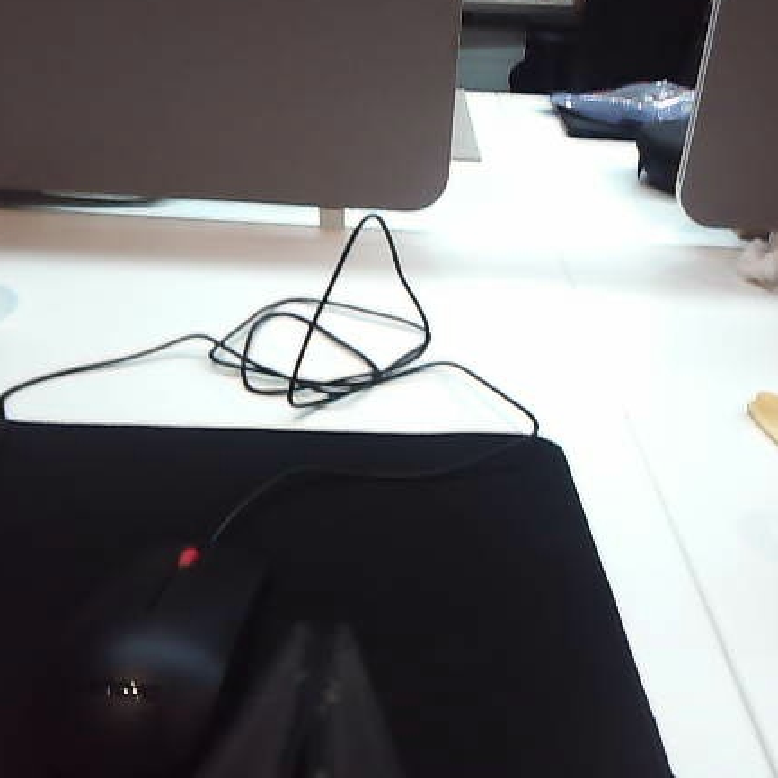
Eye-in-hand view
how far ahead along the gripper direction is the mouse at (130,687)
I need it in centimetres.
Counting only the direction the gripper points, the mouse at (130,687) is ahead of the jaw tips by 9.5 cm.

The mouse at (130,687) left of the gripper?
yes

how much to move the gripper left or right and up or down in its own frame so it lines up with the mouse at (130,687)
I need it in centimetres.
Aligning the claw with the mouse at (130,687) in the tool frame takes 7.6 cm left and 13.9 cm down.

